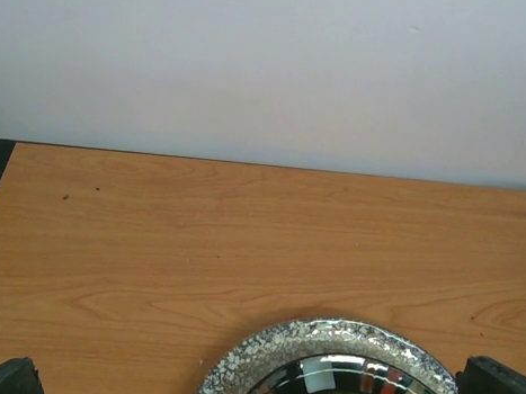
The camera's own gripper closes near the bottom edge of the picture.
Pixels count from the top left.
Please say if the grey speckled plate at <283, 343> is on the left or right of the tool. right
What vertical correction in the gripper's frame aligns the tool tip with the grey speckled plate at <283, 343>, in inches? down 7.4
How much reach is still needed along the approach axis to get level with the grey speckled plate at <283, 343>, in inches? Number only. 9.4
